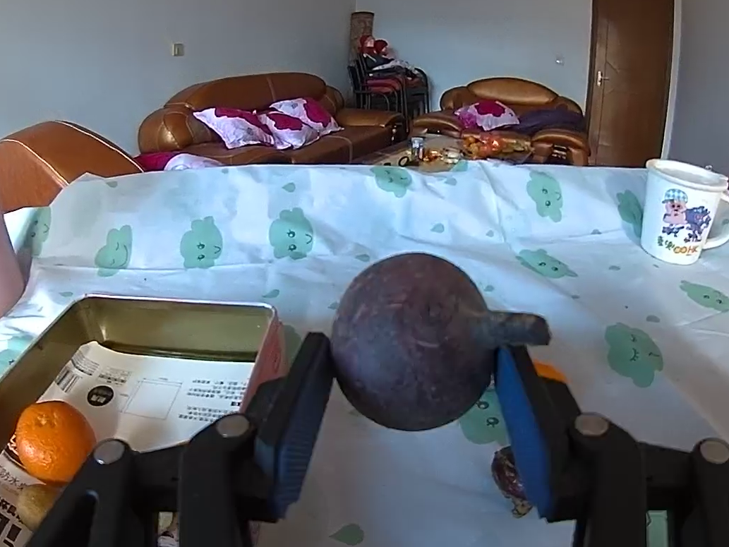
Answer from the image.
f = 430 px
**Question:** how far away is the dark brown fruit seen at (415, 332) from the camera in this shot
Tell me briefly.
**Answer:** It's 10.0 centimeters away.

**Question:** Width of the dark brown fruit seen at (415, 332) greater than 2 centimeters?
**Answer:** yes

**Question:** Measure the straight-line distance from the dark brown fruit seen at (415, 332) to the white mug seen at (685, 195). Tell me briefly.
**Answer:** ~39.7 centimeters

